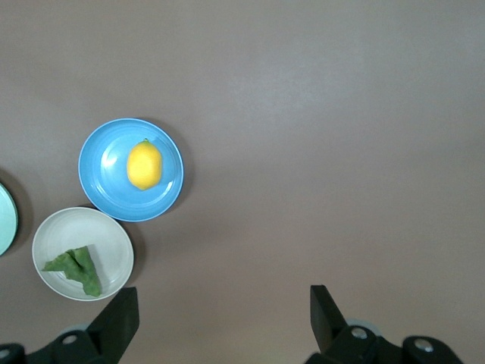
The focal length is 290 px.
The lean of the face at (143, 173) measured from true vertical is 81 degrees.
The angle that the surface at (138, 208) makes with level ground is 23 degrees.
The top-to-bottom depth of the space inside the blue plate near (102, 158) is 1.8cm.
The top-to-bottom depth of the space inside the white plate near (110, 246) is 1.6cm.
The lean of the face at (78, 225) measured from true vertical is 85 degrees.
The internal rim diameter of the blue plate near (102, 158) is 18.6cm.
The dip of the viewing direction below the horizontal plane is 81 degrees.
